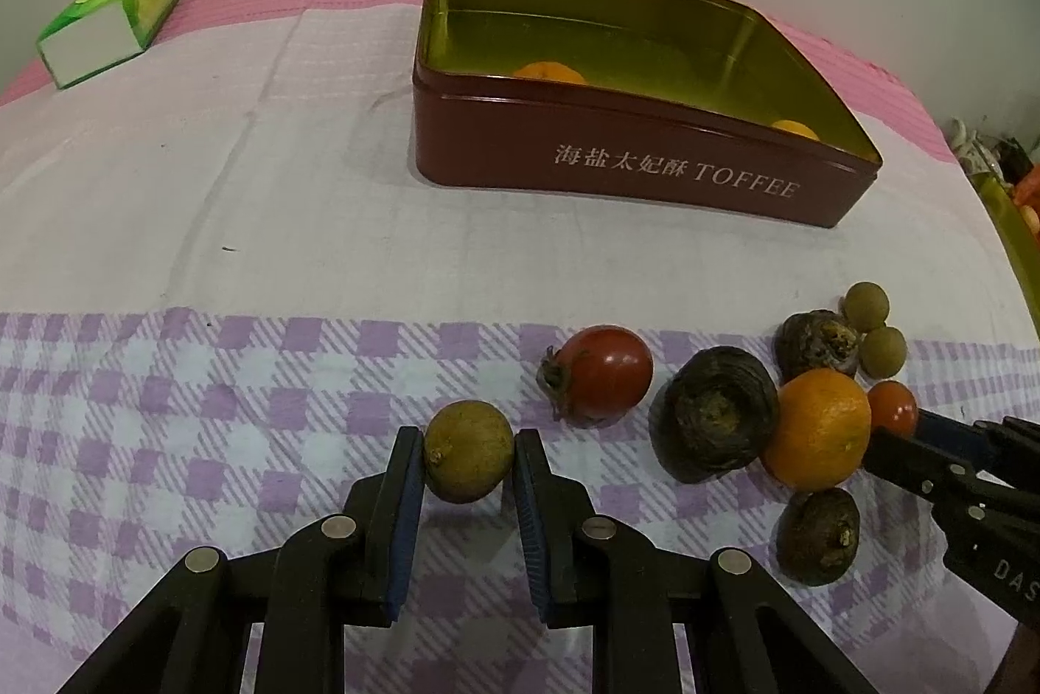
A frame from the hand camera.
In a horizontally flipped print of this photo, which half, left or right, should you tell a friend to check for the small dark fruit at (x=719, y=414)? left
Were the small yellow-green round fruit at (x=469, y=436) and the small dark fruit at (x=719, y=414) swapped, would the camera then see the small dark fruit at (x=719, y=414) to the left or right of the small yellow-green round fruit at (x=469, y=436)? left
